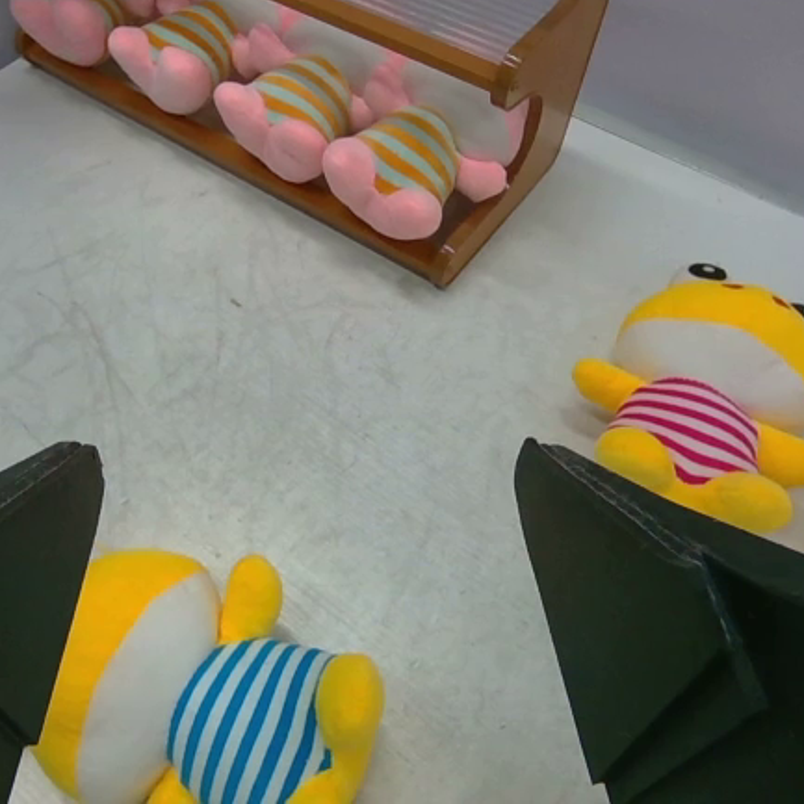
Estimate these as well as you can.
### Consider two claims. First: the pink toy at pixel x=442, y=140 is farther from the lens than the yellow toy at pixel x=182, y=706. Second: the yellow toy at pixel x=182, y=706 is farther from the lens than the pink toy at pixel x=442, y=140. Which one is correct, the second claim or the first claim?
the first claim

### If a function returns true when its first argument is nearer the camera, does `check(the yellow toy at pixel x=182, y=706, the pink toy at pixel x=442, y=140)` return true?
yes

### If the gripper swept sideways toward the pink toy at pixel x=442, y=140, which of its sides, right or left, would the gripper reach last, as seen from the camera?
right

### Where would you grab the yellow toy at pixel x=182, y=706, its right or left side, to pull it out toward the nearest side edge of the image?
left

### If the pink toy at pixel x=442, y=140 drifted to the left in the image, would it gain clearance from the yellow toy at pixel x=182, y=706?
no

